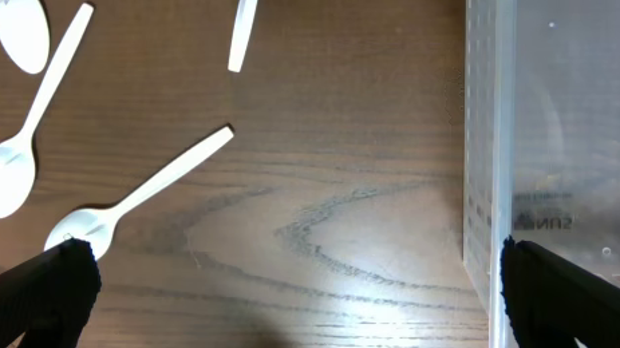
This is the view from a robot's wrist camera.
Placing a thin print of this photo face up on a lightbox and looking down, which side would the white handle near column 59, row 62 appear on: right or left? Left.
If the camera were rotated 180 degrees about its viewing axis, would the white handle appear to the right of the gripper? Yes.
